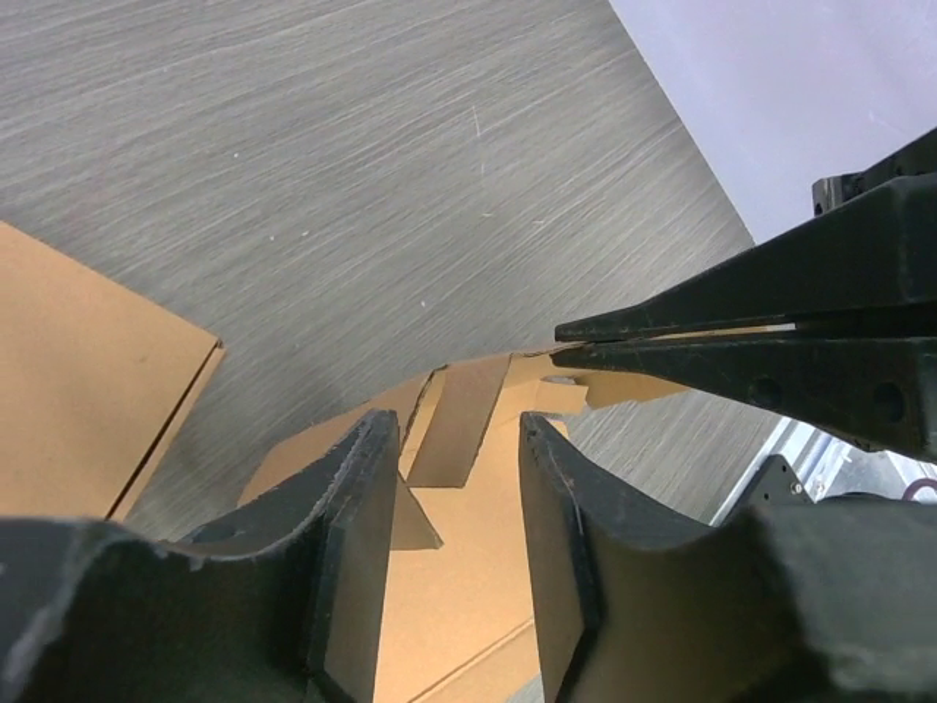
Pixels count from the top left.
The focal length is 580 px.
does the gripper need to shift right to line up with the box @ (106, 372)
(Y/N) N.
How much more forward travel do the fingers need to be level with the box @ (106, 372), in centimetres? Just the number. 9.1
